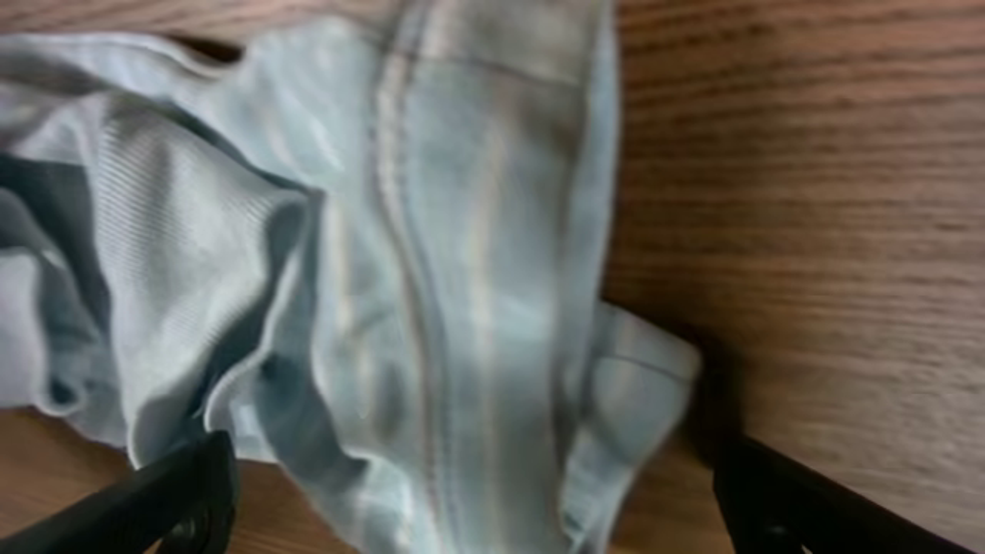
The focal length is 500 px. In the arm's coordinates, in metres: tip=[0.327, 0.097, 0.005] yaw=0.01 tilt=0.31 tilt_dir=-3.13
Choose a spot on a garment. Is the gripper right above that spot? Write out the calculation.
Garment: pixel (305, 217)
Where the gripper would land: (486, 458)
Gap right in the image ≈ -0.040 m
Gap up in the image ≈ 0.041 m
Image right, in the arm's axes = (cos(yaw), sin(yaw)) = (cos(0.01), sin(0.01)) = (1.000, 0.010)
Image up, in the arm's axes = (-sin(yaw), cos(yaw)) = (-0.010, 1.000)
Move = gap right × image right + gap up × image up = -0.040 × (1.000, 0.010) + 0.041 × (-0.010, 1.000) = (-0.040, 0.041) m
Goal = tip + move = (0.327, 0.097) + (-0.040, 0.041) = (0.287, 0.138) m
Length of the move = √((-0.040)² + 0.041²) = 0.057 m
Lined up (within 0.02 m)? 0.057 ≥ 0.02, so no
